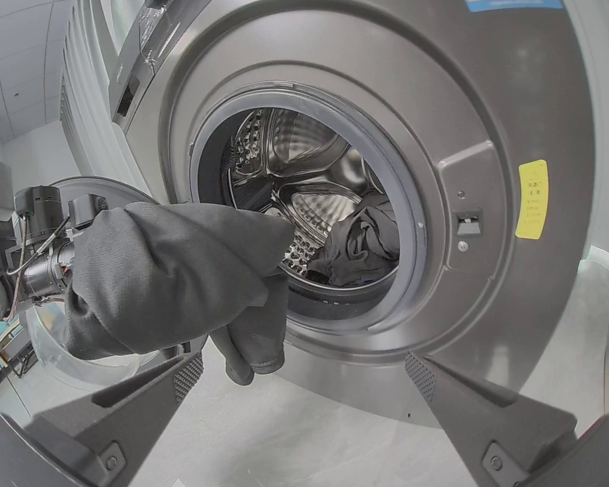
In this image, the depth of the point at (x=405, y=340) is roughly 23.7 centimetres.
